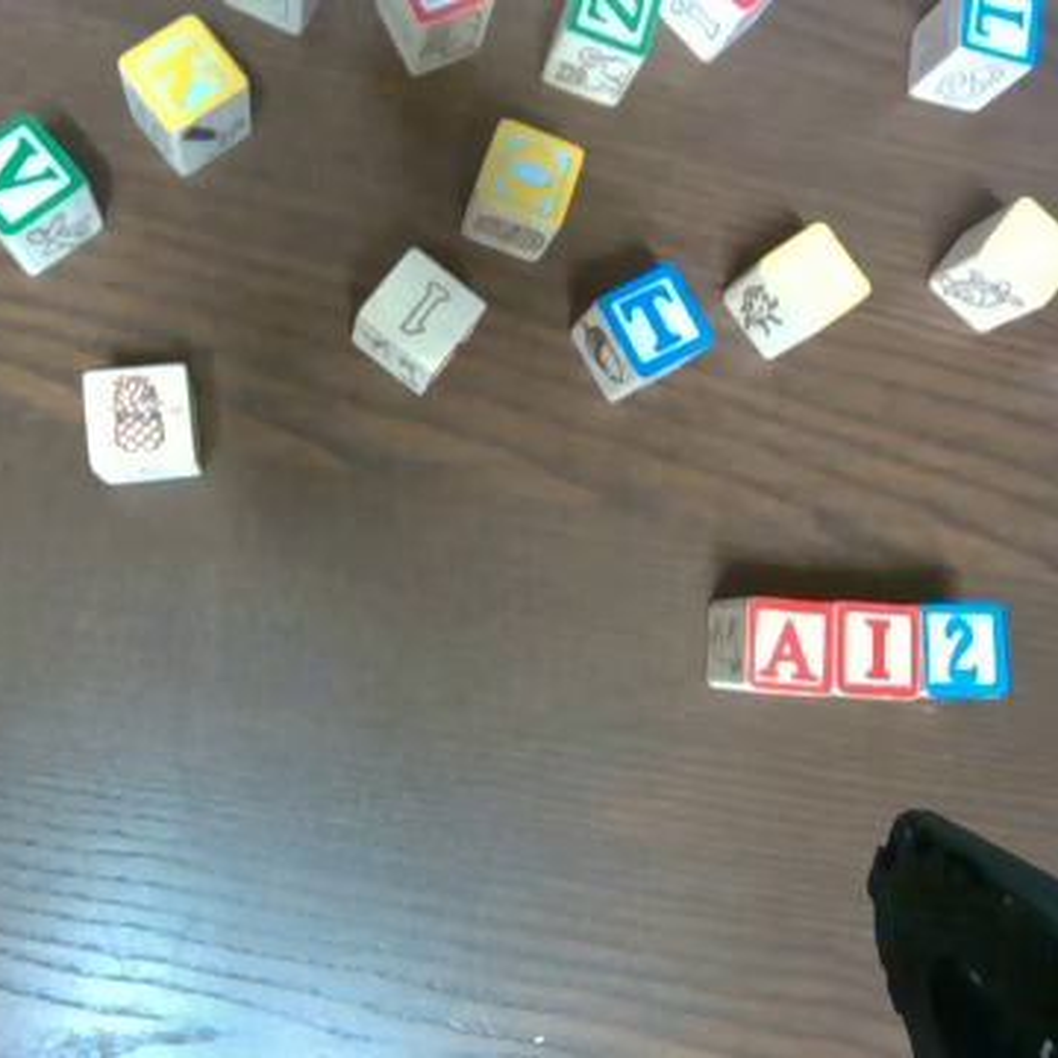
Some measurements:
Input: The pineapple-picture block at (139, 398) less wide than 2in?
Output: Yes
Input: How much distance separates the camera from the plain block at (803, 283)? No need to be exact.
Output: 12in
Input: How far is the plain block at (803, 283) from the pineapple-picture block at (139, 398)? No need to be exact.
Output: 9in
